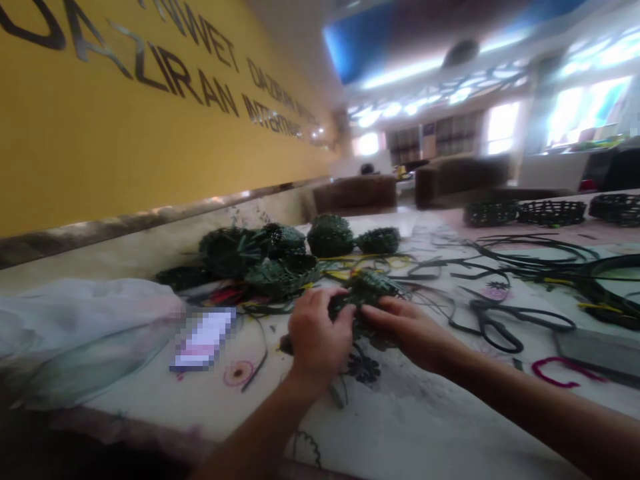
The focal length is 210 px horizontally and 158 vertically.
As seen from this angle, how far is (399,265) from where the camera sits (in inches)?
24.30

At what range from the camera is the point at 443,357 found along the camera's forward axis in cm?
22.2

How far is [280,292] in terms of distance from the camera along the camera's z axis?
52.5 centimetres

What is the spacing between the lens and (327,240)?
2.444 feet

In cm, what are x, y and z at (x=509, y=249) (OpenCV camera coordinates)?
(54.1, 3.7, 62.1)

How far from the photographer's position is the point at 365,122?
4555 millimetres

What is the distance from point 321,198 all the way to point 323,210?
174 millimetres

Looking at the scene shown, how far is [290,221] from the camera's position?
1801mm

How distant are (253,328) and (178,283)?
348 mm

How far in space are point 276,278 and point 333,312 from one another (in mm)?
386

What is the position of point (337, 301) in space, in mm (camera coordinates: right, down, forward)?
(26, 119, 300)

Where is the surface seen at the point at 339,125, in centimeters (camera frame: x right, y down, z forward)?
(43.4, -338.8, 476.7)

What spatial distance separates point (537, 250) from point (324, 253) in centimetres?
60.7

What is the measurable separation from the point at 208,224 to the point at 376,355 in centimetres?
85.9

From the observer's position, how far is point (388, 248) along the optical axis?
69.0cm

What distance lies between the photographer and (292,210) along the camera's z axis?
5.987 feet

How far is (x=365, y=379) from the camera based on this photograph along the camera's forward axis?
0.997 feet
